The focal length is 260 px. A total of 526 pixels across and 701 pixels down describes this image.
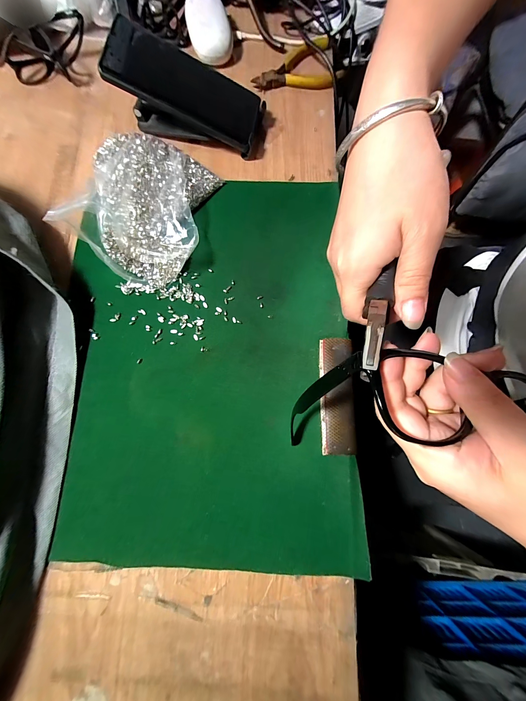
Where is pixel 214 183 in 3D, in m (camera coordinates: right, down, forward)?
(-0.059, -0.202, 0.310)

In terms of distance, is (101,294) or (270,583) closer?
(270,583)

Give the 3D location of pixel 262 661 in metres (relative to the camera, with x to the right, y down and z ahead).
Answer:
(-0.001, 0.275, 0.226)

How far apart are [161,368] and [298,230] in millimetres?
225

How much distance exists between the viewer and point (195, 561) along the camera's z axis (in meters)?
0.24

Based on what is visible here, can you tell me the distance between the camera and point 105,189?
28.3cm

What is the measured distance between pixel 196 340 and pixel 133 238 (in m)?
0.14

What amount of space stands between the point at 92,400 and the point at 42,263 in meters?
0.15

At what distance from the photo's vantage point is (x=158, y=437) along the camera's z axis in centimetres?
26.1

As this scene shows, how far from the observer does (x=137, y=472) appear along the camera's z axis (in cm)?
25.5

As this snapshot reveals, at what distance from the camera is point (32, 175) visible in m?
0.32

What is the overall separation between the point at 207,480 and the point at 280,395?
111 mm

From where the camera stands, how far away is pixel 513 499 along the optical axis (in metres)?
0.12

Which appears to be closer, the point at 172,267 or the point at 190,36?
the point at 172,267

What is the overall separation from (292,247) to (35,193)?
1.076 feet

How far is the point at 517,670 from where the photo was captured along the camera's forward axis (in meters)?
0.41

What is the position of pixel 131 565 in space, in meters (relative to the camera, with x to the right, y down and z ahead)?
(-0.124, 0.202, 0.241)

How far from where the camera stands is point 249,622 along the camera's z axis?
0.761ft

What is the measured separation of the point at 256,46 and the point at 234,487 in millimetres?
579

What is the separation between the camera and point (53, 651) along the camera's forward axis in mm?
229

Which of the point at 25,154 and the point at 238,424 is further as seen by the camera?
the point at 25,154
